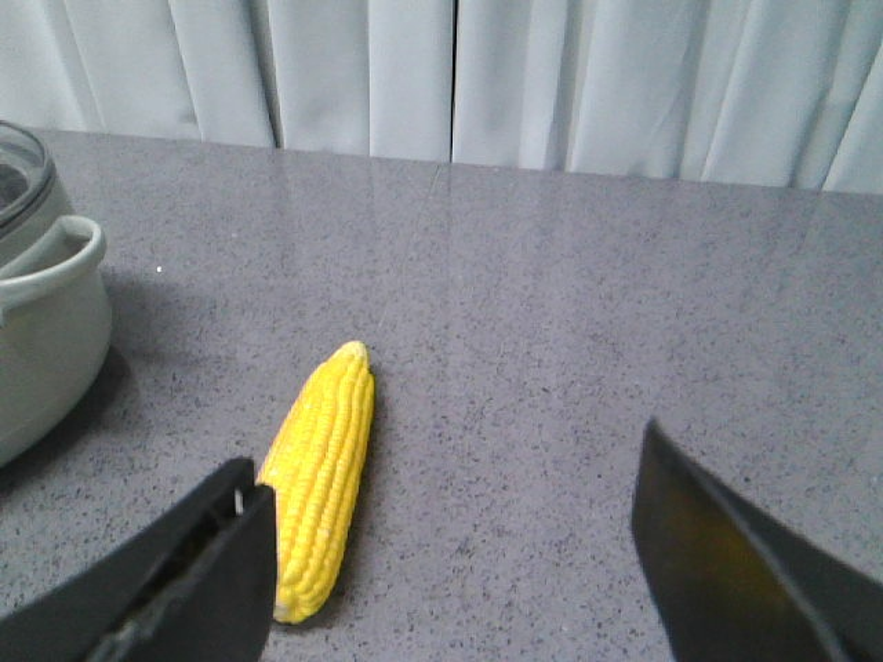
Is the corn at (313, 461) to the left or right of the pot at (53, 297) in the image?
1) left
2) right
2) right
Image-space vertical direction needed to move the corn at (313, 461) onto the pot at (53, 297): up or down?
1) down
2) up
2) up
